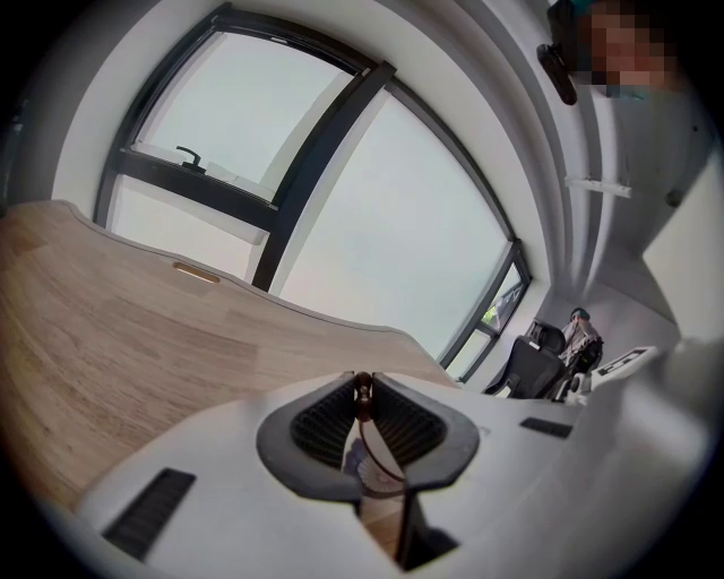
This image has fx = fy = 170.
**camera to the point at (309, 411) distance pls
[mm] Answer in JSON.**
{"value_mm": 57}

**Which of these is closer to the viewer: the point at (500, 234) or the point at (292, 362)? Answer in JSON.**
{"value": "point at (292, 362)"}

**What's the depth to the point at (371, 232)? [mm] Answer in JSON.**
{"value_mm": 827}

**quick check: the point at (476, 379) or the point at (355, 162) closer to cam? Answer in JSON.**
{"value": "point at (355, 162)"}

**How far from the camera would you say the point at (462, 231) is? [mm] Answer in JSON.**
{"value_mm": 1028}

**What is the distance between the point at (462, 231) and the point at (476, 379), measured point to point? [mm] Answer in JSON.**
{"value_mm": 1855}

